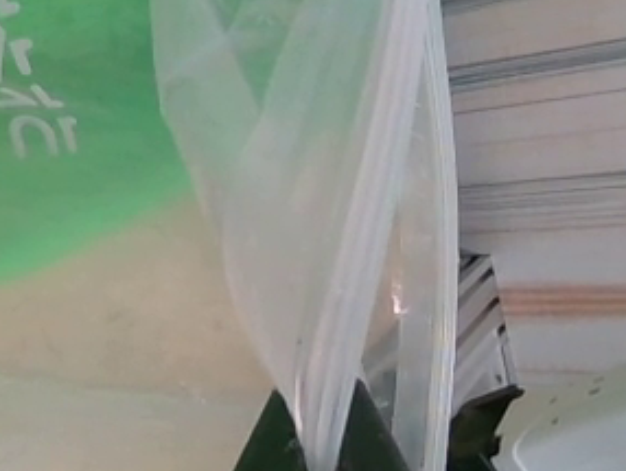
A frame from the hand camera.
Need depth of the spot at column 541, row 406 from the camera. Report lengths in millimetres. Reply in plain English.
Estimated at 512 millimetres.
What's the straight distance from the spot at column 469, row 388 over to the spot at column 618, row 198 in millimetres? Reply in plain English.
They're about 216 millimetres apart.
What depth does the camera see the spot at column 618, row 198 at in millimetres? Reply in plain English.
It's 762 millimetres away.
What distance separates the spot at column 524, row 86 from the spot at column 554, row 250 in millimetres? Reply in plain English.
Roughly 158 millimetres in a straight line.
How far is the spot at column 554, row 250 from me, looking through this camera in millimetres? Reply in plain English.
Roughly 811 millimetres from the viewpoint.
Between the spot at column 613, row 246 and the spot at column 574, row 128, what's the distance in millimetres? Reply in plain English.
Best guess: 113 millimetres.
